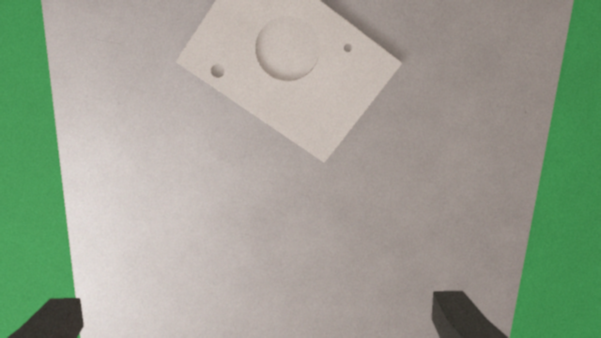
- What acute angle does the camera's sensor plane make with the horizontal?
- 21 degrees
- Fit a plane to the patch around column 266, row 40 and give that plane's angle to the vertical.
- 90 degrees
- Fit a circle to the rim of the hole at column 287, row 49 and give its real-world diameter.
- 0.05m
